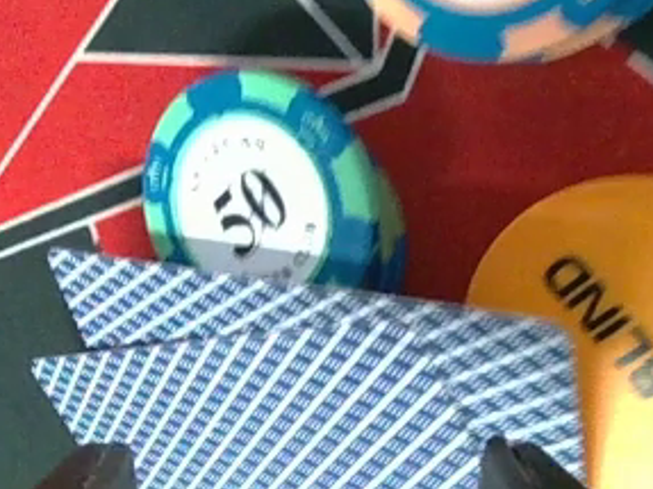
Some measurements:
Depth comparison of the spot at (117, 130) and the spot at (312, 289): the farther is the spot at (117, 130).
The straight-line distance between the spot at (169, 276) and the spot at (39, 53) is 2.2 inches.
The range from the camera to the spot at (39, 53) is 6.3 inches.
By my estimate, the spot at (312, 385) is 5.1 inches from the camera.
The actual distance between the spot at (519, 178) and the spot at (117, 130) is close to 2.9 inches.
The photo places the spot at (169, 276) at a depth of 5.3 inches.
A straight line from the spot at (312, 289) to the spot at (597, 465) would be 1.7 inches long.
